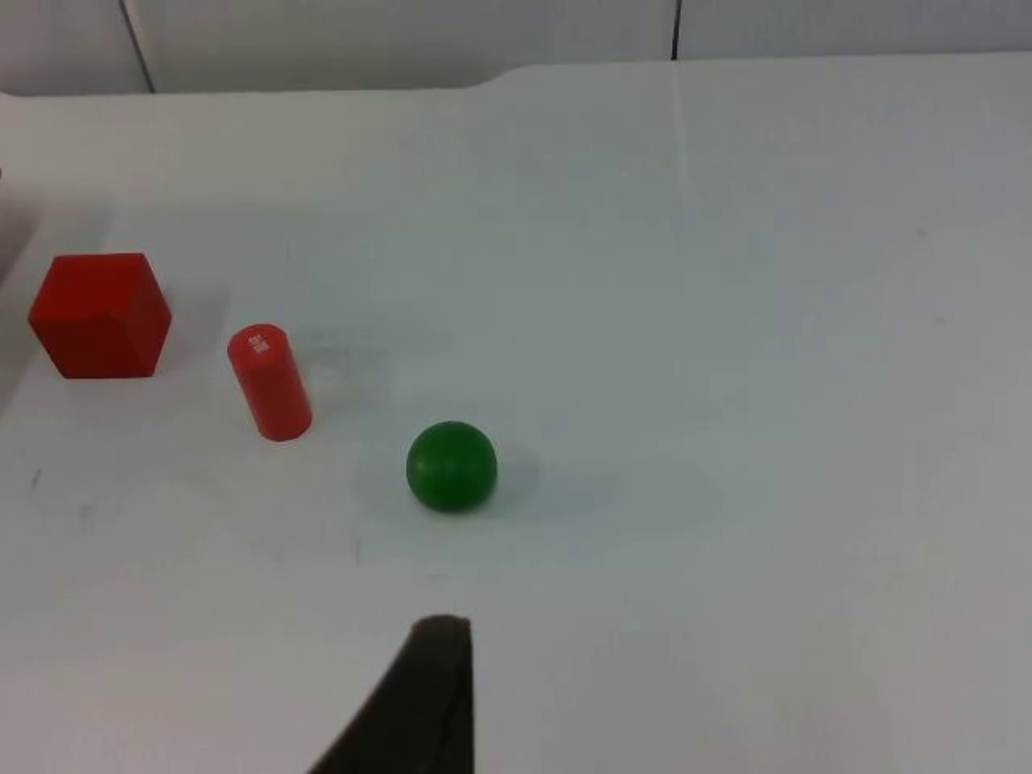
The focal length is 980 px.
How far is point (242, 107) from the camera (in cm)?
72.1
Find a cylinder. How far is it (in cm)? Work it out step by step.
Position in the image: (270, 379)
Edge pixels: (244, 394), (301, 371)
Apparent size = √((301 − 244)² + (394 − 371)²) = 61 px
Physical size ≈ 2.9 cm
Depth = focal length × physical size ÷ apparent size = 980 × 2.9 ÷ 61 = 46.6 cm
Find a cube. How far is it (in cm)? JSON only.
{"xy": [102, 316], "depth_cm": 50.9}
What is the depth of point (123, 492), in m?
0.494
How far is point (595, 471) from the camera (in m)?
0.490
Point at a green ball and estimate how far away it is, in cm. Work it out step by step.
Position in the image: (450, 466)
Edge pixels: (452, 421), (452, 513)
Apparent size = 513 − 421 = 92 px
Physical size ≈ 4.4 cm
Depth = focal length × physical size ÷ apparent size = 980 × 4.4 ÷ 92 = 46.9 cm
